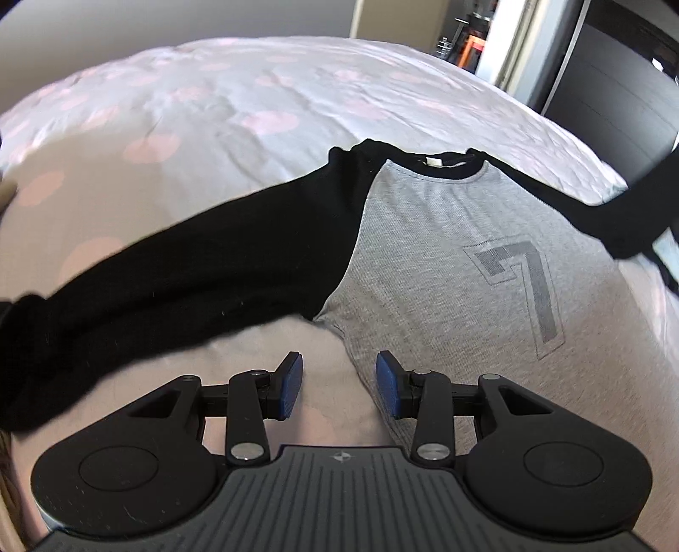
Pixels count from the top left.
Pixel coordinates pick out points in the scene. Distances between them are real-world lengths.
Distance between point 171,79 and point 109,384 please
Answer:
Best guess: 57.5 centimetres.
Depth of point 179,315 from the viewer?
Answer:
Looks like 18.1 centimetres.
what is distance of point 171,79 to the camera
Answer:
It's roughly 44.8 centimetres from the lens.
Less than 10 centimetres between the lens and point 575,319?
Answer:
no
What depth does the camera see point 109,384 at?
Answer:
Maybe 14.7 centimetres.
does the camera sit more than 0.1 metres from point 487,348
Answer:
yes
